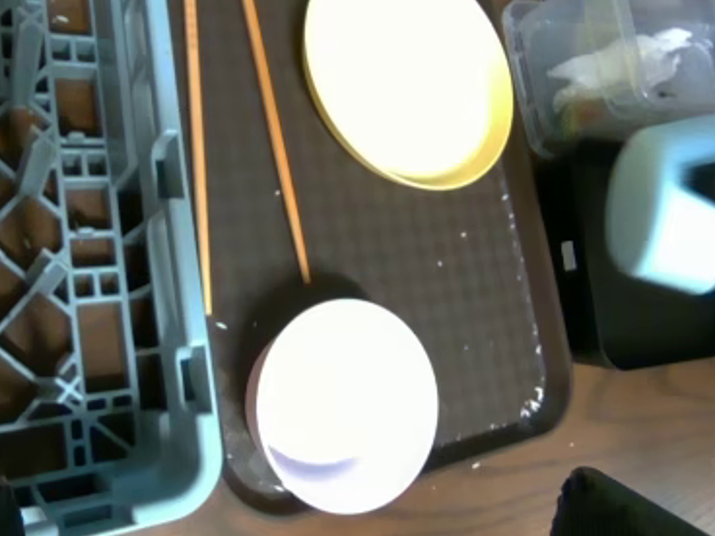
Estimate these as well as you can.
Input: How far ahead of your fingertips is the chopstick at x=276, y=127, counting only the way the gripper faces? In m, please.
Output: 0.347 m
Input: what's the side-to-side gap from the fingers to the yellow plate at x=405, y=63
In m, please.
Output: right: 0.094 m
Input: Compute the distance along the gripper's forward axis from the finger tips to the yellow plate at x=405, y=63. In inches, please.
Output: 16.8 in
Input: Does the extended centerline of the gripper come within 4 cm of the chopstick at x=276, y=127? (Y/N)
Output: Y
